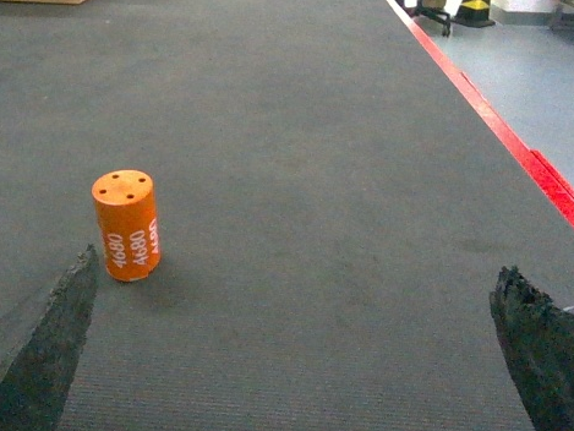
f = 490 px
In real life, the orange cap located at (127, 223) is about 89 mm long.
